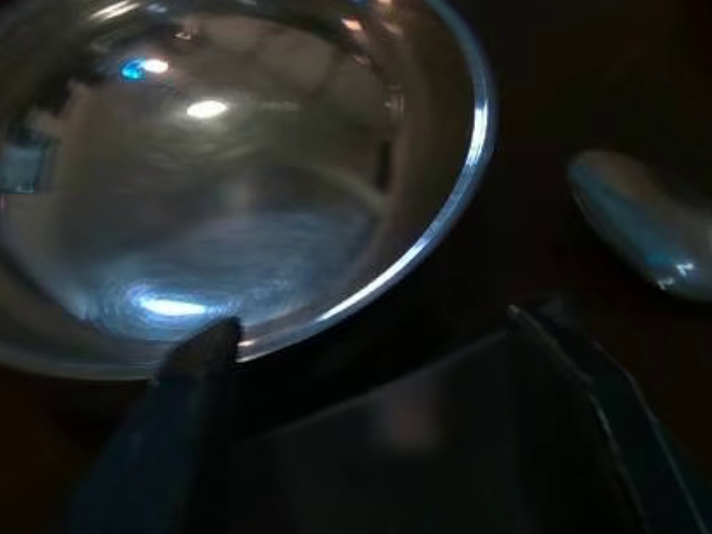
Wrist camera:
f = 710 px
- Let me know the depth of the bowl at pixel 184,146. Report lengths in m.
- Looks like 0.223 meters.
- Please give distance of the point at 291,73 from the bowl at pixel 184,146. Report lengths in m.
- Just about 0.042 meters.
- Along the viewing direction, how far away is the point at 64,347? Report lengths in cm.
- The point at 64,347 sits about 15.8 centimeters away.
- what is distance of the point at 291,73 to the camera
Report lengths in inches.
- Roughly 8.8 inches from the viewpoint.
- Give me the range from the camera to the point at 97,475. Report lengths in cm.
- I'd say 7.0 centimeters.
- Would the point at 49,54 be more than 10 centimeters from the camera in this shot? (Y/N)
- Y
